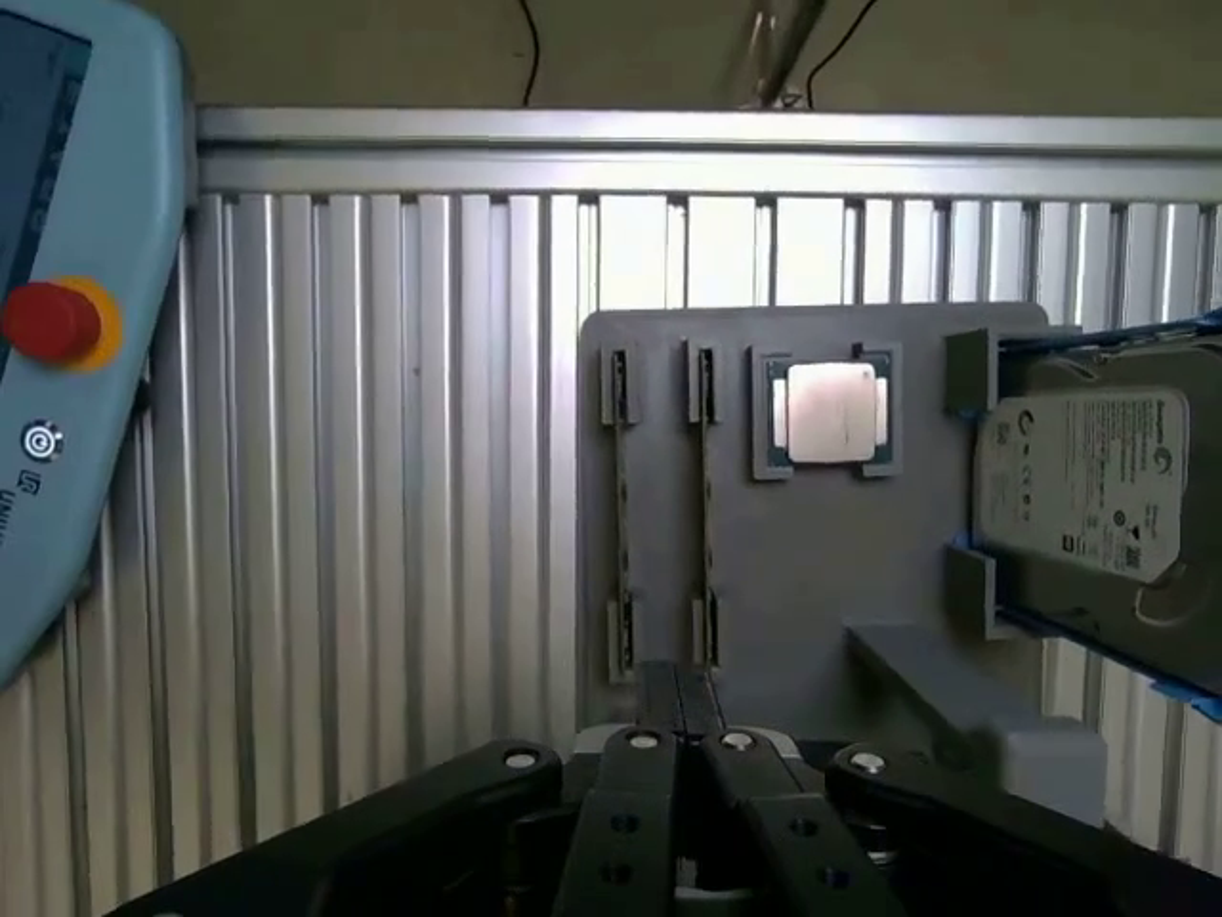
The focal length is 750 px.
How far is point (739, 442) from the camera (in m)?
0.333
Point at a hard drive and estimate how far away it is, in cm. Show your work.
Pixel: (1096, 488)
Edges: (1096, 346), (1096, 646)
Size in the image = 646 − 346 = 300 px
Real size ≈ 10.1 cm
Distance from the camera = focal length × real size / size in the image = 750 × 10.1 / 300 = 25.2 cm
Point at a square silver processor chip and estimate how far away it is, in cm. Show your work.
Pixel: (829, 428)
Edges: (829, 363), (829, 463)
Size in the image = 463 − 363 = 100 px
Real size ≈ 4.2 cm
Distance from the camera = focal length × real size / size in the image = 750 × 4.2 / 100 = 31.5 cm
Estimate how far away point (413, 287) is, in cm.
34.0
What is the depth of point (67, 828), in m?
0.350
